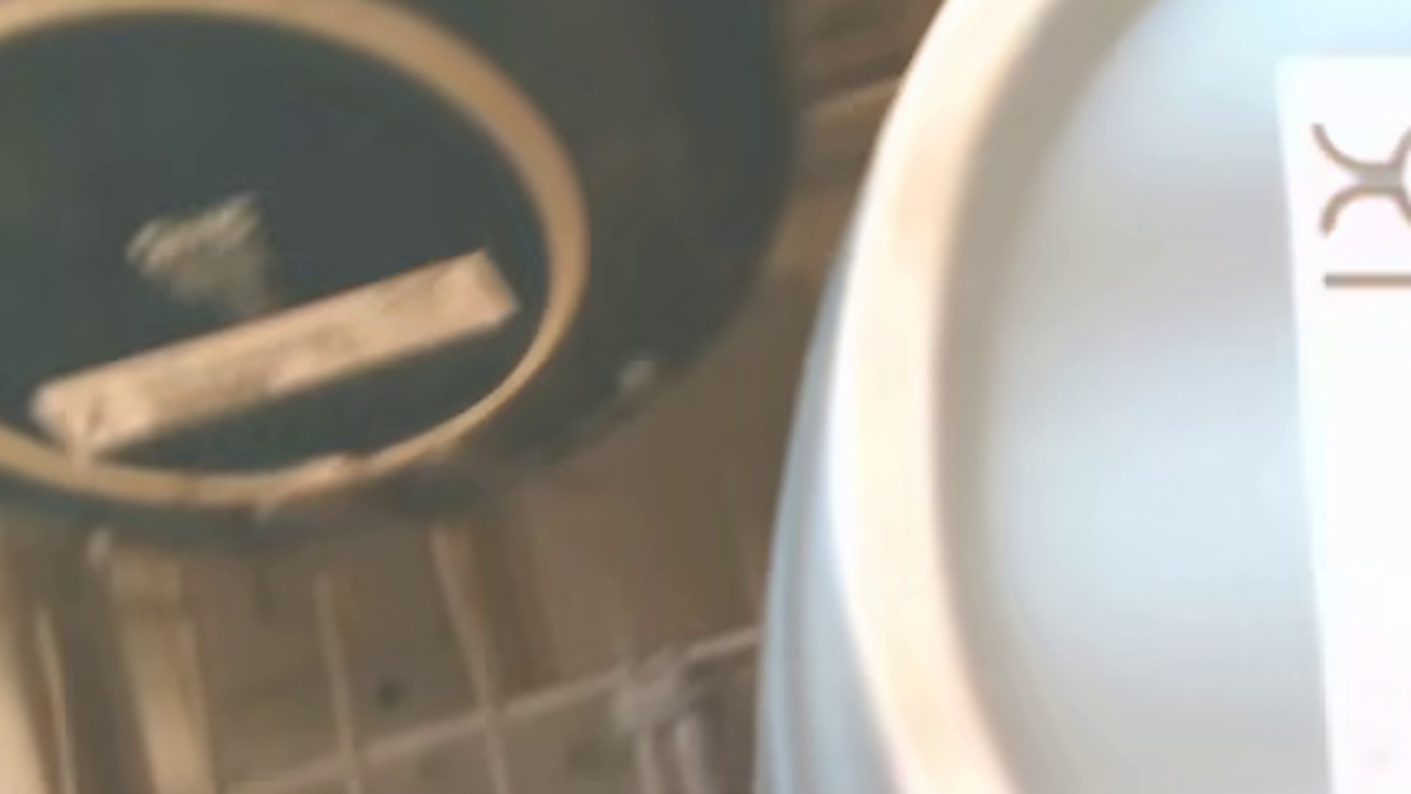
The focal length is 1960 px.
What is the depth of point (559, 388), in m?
0.396
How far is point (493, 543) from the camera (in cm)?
45.4
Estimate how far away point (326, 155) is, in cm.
33.0
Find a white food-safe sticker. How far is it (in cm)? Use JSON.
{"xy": [188, 385], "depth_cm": 37.1}
